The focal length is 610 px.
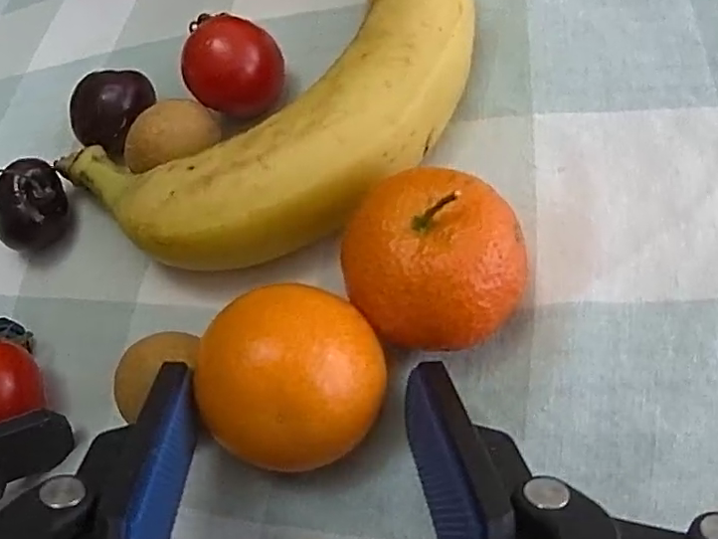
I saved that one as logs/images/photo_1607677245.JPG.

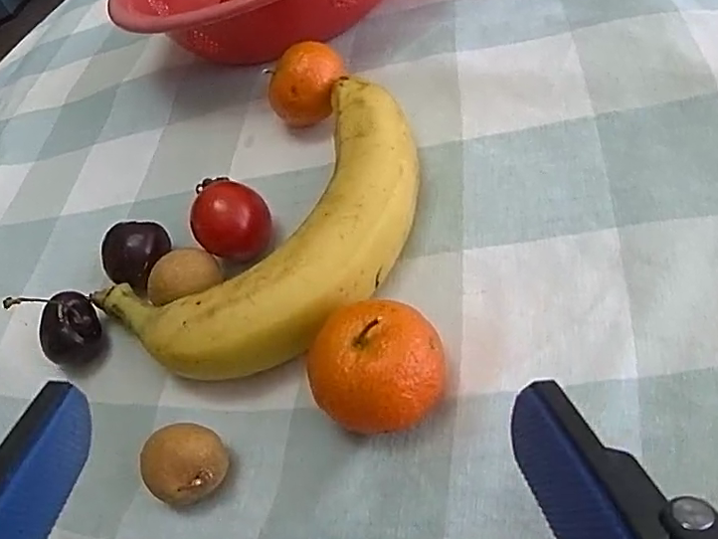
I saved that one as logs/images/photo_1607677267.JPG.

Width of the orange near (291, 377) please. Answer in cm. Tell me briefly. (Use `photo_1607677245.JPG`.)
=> The orange near (291, 377) measures 4 centimetres across.
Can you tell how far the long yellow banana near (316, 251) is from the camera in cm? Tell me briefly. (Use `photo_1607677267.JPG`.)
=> In camera coordinates, the long yellow banana near (316, 251) has a depth of 19 centimetres.
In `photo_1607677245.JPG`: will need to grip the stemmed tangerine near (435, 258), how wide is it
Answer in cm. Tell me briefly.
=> A grasp on the stemmed tangerine near (435, 258) requires a jaw opening of about 4 centimetres.
